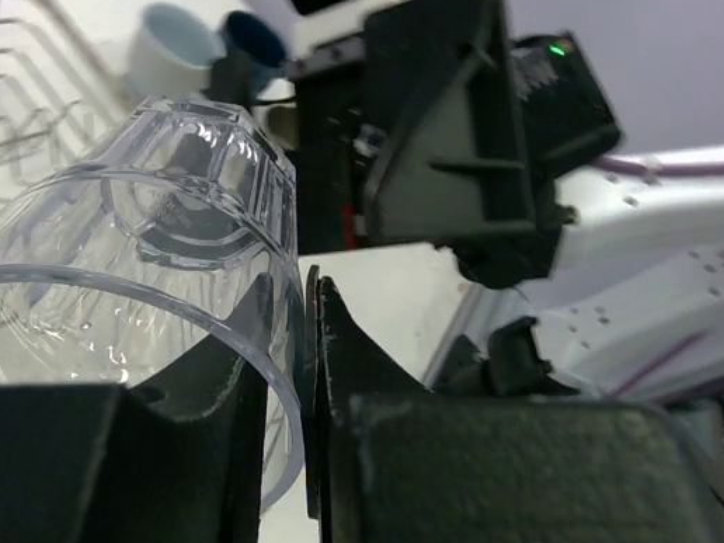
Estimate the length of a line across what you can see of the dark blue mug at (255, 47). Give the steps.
Real span ≈ 9.3 cm
Edge pixels: (237, 12), (272, 81)
Span in pixels = √((272 - 237)² + (81 - 12)²) = 77 px
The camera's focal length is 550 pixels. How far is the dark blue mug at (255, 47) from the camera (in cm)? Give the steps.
Depth = focal length · real span / span in pixels = 550 · 9.3 / 77 = 66.4 cm
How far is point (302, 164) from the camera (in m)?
0.249
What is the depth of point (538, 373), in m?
0.498
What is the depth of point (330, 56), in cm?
24.7
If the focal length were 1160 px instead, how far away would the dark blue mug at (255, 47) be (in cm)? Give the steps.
Depth = focal length · real span / span in pixels = 1160 · 9.3 / 77 = 140.1 cm
